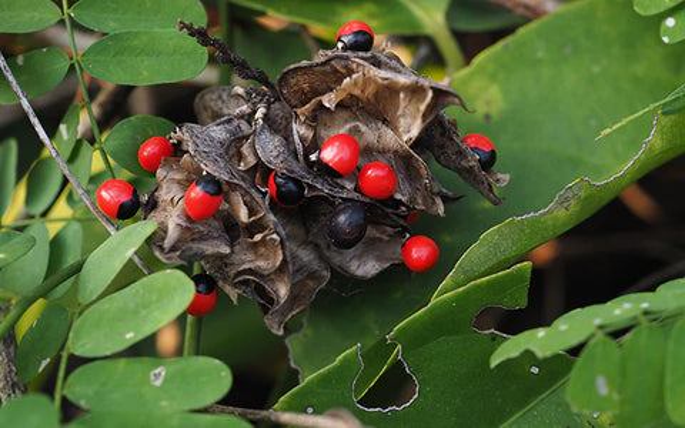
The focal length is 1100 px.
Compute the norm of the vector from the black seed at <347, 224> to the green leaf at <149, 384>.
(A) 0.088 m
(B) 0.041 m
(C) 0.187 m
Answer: B
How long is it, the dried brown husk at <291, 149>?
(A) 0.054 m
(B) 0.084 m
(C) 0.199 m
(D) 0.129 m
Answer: A
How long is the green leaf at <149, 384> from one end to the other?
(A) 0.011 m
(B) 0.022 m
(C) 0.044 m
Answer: B
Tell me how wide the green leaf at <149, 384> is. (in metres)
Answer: 0.007 m
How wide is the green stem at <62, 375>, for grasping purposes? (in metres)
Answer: 0.001 m
